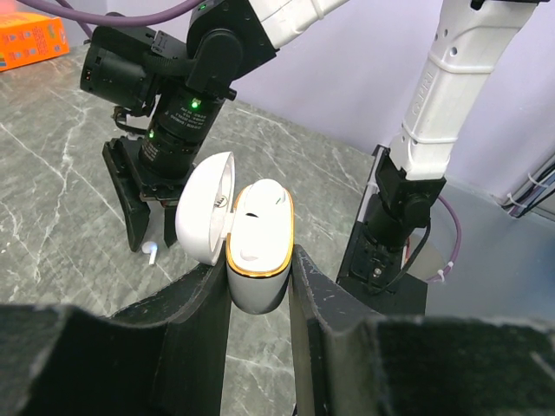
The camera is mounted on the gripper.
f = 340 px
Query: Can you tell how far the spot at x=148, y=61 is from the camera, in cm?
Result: approximately 28.2 cm
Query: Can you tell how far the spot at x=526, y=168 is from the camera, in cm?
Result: approximately 66.3 cm
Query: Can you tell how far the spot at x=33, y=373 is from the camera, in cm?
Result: approximately 3.1 cm
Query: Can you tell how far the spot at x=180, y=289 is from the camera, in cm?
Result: approximately 9.2 cm
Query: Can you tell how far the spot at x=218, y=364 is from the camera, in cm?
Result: approximately 10.6 cm
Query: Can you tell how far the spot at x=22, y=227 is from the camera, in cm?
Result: approximately 40.3 cm
